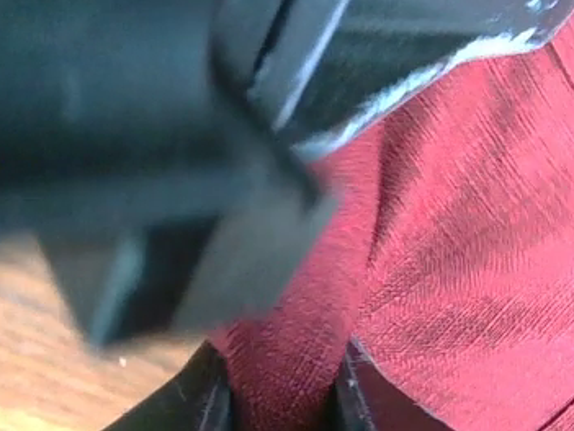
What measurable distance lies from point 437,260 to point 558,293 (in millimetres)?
32

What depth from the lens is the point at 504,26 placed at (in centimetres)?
9.1

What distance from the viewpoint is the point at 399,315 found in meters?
0.152

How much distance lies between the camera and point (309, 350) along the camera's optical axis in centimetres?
10.8

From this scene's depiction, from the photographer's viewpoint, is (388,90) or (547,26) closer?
(388,90)

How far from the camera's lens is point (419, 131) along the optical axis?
0.422ft

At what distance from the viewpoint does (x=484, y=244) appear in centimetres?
14.4

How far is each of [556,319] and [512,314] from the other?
0.012 m

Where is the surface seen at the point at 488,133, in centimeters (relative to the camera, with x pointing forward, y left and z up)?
(13.3, -4.1, 1.7)

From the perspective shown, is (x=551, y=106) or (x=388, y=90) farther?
(x=551, y=106)

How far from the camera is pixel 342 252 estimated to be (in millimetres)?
111

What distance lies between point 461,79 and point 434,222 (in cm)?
3.2

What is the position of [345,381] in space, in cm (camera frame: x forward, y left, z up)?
(10.7, -1.0, -2.8)

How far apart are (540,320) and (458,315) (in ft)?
0.069

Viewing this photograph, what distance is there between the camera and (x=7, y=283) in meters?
0.139

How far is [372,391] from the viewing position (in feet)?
0.329

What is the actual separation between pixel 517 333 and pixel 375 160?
0.211 feet

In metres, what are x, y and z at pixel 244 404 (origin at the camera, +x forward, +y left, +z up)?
(0.107, 0.007, -0.032)

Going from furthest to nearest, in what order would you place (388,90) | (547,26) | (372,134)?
(372,134) → (547,26) → (388,90)

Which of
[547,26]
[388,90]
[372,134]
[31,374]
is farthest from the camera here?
[31,374]

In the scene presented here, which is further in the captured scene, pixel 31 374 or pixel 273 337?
pixel 31 374

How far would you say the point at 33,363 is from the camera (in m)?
0.151

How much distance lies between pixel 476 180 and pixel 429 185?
0.011 metres
